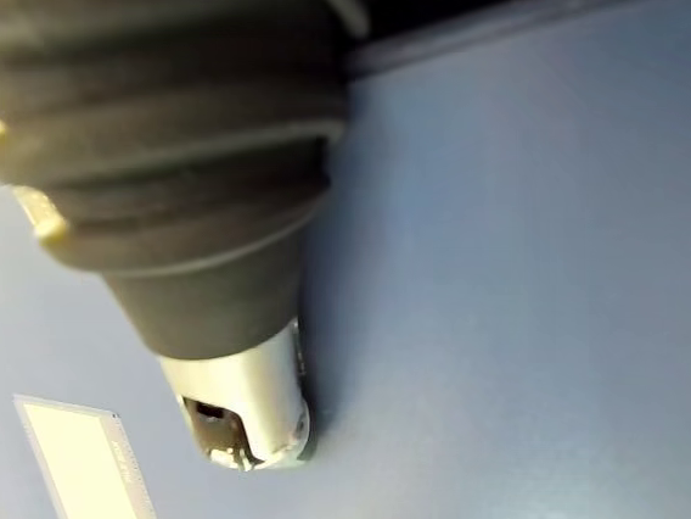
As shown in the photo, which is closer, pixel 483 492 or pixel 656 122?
pixel 656 122

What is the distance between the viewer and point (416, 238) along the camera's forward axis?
0.081 meters

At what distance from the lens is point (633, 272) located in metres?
0.067

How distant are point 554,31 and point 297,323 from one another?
8.2 centimetres

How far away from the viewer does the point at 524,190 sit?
71 millimetres

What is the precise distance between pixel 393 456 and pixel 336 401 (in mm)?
21

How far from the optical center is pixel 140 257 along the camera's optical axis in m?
0.065

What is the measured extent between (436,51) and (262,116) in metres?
0.037

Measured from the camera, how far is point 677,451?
69 millimetres

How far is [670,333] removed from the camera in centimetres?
6.7

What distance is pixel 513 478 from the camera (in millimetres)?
84

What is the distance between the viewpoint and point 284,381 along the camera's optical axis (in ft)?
0.303

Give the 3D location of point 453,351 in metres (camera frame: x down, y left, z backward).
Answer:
(0.021, -0.025, -0.083)

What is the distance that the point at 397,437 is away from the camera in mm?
94

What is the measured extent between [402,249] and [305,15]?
0.156ft

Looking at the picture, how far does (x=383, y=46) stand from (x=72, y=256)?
7.3 cm

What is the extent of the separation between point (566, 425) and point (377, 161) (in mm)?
70

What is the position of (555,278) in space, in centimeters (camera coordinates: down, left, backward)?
(0.4, -4.1, -7.2)

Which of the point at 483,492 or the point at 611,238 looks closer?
the point at 611,238

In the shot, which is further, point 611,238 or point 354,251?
point 354,251

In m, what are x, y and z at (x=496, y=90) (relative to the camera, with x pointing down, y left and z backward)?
(-0.031, -0.028, -0.070)
